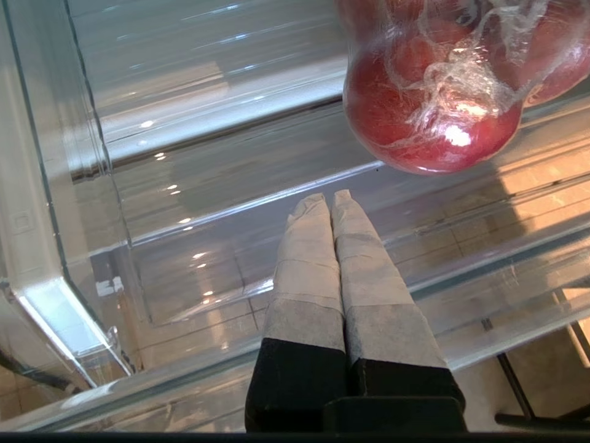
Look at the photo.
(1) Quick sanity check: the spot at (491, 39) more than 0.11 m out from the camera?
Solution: yep
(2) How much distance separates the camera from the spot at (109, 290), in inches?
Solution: It's about 8.9 in away.
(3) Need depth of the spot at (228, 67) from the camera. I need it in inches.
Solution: Its depth is about 10.9 in.
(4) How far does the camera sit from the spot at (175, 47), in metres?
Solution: The spot at (175, 47) sits about 0.273 m away.
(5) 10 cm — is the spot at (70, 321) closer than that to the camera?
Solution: nope
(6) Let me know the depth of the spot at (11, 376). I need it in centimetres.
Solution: Close to 97.8 cm.
